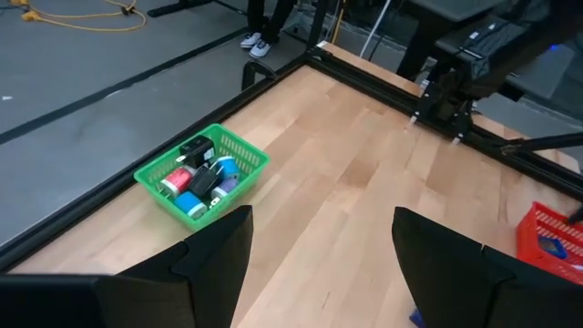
From the camera, how far is point (49, 185) in centimetres?

Approx. 130.8 cm

Looking at this photo, what's the depth of the green tray located at (241, 155) in centimetres?

Approx. 46.6 cm

Depth-wise, which is further back, point (363, 235) or point (256, 38)?

Point (256, 38)

What's the distance to point (103, 38) from the camera position in centimetres?

Approx. 214.9 cm

Please estimate how far point (363, 235) lies from the green tray located at (241, 155). [centimetres]

Approx. 22.6 cm

